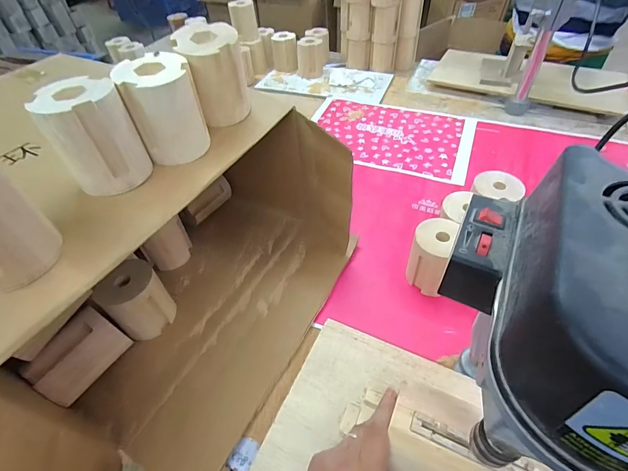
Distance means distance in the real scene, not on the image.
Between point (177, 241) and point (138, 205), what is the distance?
0.766 feet

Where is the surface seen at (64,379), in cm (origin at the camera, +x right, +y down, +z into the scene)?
(-30.0, 17.2, 40.8)

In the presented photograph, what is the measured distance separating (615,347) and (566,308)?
0.066 ft

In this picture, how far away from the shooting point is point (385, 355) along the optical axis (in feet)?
1.48

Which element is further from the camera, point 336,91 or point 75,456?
point 336,91

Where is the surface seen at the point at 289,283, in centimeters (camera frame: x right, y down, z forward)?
(-4.1, 8.0, 56.8)

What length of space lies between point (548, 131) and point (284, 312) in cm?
77.1

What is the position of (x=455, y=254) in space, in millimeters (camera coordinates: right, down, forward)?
(96, 13, 231)

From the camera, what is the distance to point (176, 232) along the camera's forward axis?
1.896 feet

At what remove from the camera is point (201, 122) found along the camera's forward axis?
0.41m

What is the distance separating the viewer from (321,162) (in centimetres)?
52.1

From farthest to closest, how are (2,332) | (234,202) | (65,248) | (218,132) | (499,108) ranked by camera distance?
1. (499,108)
2. (234,202)
3. (218,132)
4. (65,248)
5. (2,332)

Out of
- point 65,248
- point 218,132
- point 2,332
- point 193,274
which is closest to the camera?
point 2,332

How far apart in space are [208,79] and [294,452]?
0.44 metres

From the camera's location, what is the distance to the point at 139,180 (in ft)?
1.26

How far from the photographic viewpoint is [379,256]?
59.7 cm

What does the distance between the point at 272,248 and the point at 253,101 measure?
25.5cm

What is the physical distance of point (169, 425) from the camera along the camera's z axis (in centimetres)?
42.9

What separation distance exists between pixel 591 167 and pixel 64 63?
840mm

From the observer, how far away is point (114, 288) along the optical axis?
468mm

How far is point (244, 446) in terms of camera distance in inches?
16.15

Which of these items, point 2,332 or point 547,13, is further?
point 547,13

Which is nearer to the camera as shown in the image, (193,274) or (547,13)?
(193,274)
